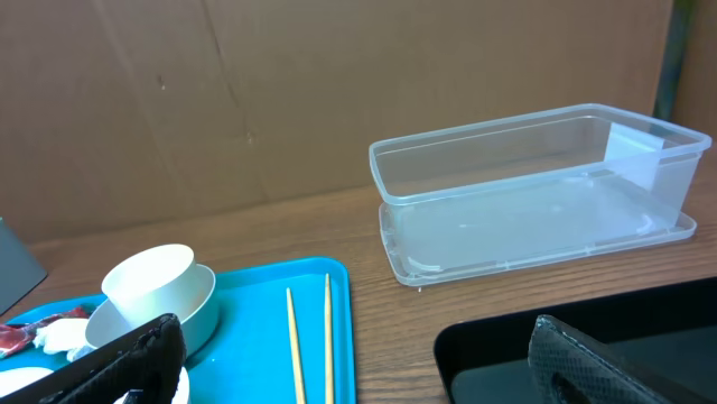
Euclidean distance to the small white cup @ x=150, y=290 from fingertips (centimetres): 27.2
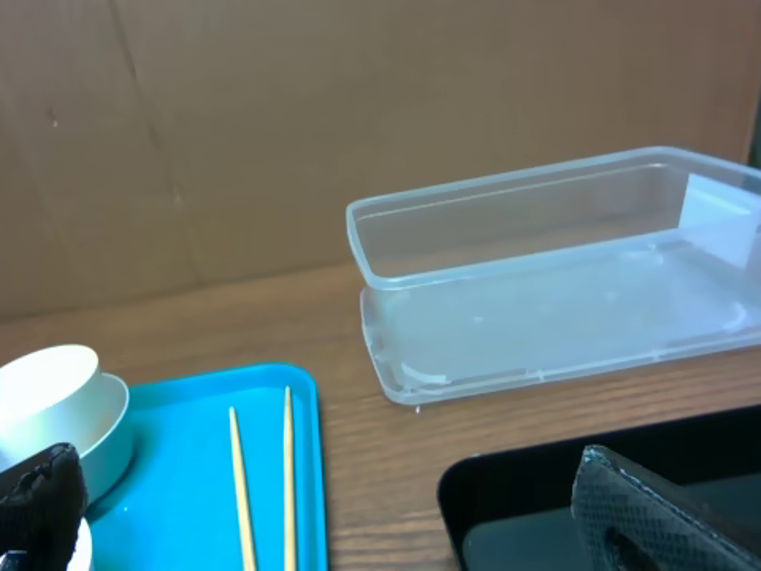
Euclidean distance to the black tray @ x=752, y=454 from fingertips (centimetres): 29.7
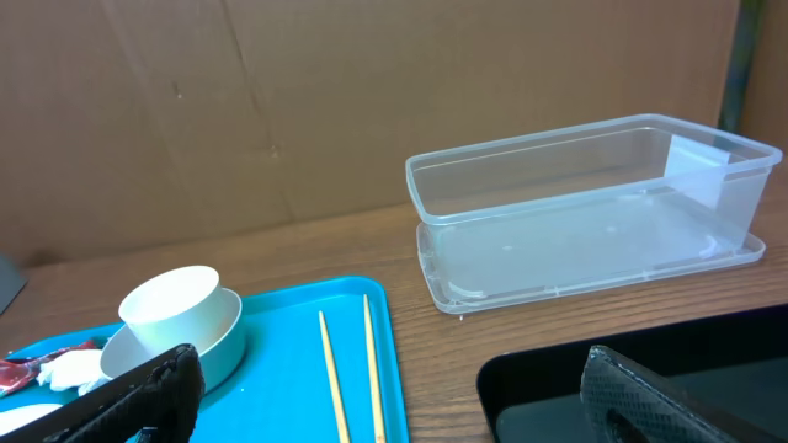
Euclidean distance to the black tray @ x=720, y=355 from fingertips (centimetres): 29.9
